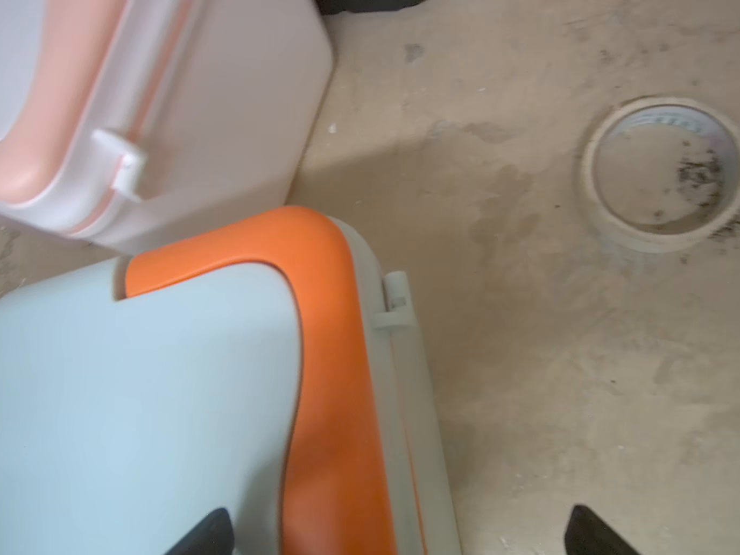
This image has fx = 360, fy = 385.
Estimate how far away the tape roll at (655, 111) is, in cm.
22.8
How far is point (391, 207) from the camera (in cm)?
27.8
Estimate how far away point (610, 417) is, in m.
0.22
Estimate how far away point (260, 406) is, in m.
0.11
